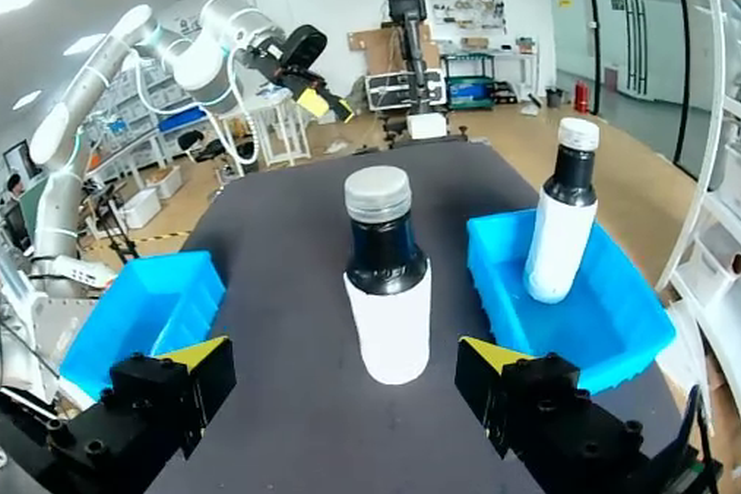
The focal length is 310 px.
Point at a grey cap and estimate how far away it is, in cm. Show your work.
Pixel: (377, 192)
Edge pixels: (345, 198), (410, 190)
Apparent span = √((410 − 345)² + (198 − 190)²) = 65 px
Real span ≈ 3.9 cm
Distance = focal length × real span / apparent span = 310 × 3.9 / 65 = 18.6 cm
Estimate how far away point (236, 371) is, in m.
0.301
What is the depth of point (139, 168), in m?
3.934
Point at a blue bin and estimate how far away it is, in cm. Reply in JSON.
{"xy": [611, 325], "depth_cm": 25.2}
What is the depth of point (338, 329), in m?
0.338
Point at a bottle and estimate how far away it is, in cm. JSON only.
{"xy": [566, 215], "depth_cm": 24.1}
